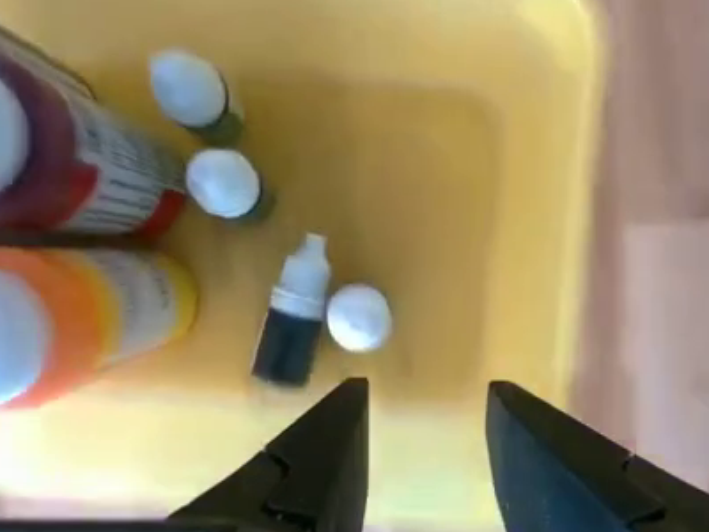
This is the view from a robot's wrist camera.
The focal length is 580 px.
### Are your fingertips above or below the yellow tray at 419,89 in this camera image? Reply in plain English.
The fingertips appear below the yellow tray at 419,89 in the camera image.

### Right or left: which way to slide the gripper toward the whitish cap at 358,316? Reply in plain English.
In this image, the whitish cap at 358,316 sits on the gripper's left.

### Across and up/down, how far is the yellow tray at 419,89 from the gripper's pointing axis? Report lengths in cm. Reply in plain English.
Aligning the claw with the yellow tray at 419,89 in the end effector's frame takes 0.1 cm to the right and 6.0 cm up.

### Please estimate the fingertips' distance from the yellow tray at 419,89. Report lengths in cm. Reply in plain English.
Distance from the claw tips to the yellow tray is estimated at 12.2 cm.

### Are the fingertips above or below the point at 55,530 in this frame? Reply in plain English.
The fingertips appear above the point at 55,530 in the frame.

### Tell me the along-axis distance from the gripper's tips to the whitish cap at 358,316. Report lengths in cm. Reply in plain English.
The remaining forward travel before the fingers are even with the whitish cap at 358,316 is 6.0 cm.

